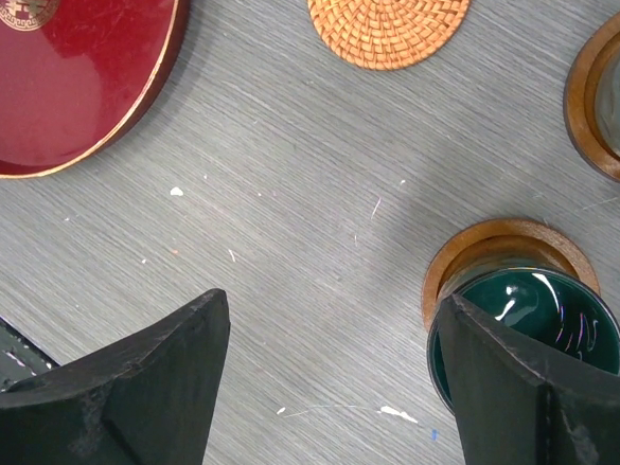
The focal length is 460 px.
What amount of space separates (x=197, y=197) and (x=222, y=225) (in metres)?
0.03

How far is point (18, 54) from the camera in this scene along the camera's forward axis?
0.38 metres

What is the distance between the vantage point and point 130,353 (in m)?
0.09

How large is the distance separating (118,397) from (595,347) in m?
0.22

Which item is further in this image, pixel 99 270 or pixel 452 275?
pixel 99 270

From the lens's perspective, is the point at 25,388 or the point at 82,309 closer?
the point at 25,388

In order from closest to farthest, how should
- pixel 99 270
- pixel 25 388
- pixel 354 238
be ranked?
pixel 25 388 → pixel 354 238 → pixel 99 270

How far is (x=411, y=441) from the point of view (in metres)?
0.32

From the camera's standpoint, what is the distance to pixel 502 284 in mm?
271

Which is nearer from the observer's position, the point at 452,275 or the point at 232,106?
the point at 452,275

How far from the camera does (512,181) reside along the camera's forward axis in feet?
0.94

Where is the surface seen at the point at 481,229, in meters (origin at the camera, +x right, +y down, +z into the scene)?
(0.110, -0.002, 0.286)

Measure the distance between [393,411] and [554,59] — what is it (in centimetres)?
25.6

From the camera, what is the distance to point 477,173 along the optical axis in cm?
29.1

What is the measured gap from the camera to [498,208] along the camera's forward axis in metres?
0.29

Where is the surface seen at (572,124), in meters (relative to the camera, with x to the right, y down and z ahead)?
(0.157, -0.064, 0.263)

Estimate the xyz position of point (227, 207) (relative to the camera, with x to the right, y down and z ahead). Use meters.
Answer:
(-0.060, -0.019, 0.346)

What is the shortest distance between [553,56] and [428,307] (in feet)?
0.58

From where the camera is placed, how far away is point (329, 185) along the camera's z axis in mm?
321

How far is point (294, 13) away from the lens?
0.32 m

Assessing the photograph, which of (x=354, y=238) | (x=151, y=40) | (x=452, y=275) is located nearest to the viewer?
(x=452, y=275)

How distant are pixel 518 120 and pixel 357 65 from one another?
0.360 ft
